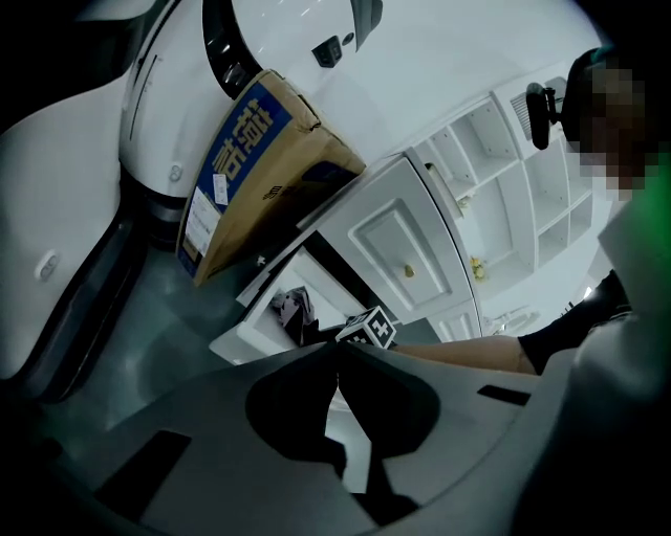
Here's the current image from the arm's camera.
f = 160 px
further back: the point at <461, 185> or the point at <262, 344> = point at <461, 185>
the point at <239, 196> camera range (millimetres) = 259
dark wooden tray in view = No.
